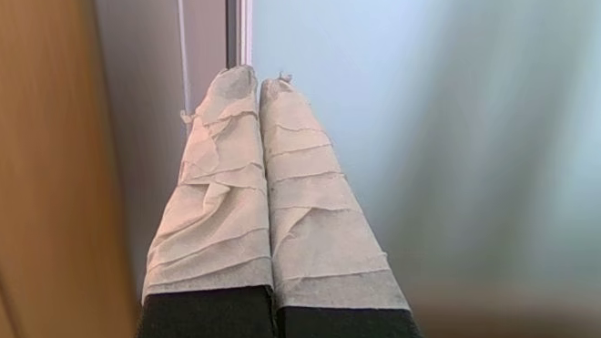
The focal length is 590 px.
Between pixel [429, 89] and pixel [47, 76], the one that comes first in depth is pixel [47, 76].
Measured point to point, pixel [47, 76] and pixel [572, 116] are 58.7 cm apart.
Measured from the camera, pixel [34, 170] is 53.7 cm away.
The distance between the lens and pixel [572, 116] is 74.8 cm.
The actual distance between pixel [560, 116] and pixel [56, 84] is close to 56.8 cm.
Pixel [429, 89] lies at a distance from pixel [234, 34] of about 23.9 cm.
The nearer to the camera, of pixel [560, 116] and pixel [56, 84], is pixel [56, 84].
Seen from the camera, pixel [234, 34] lies at a depth of 61.2 cm.
